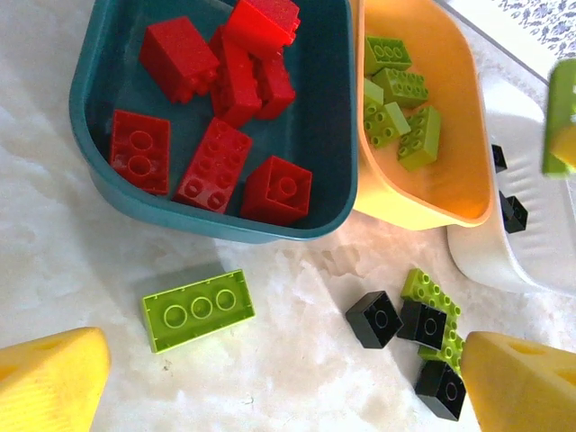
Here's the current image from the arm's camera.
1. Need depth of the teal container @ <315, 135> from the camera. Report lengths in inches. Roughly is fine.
From the look of it, the teal container @ <315, 135> is 11in from the camera.
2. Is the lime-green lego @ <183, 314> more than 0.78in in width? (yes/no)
Yes.
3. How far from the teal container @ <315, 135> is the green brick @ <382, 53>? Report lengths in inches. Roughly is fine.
In the real scene, the green brick @ <382, 53> and the teal container @ <315, 135> are separated by 6in, point to point.
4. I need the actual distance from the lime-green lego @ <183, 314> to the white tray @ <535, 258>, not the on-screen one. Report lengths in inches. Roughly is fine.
The lime-green lego @ <183, 314> and the white tray @ <535, 258> sit about 16in from each other.
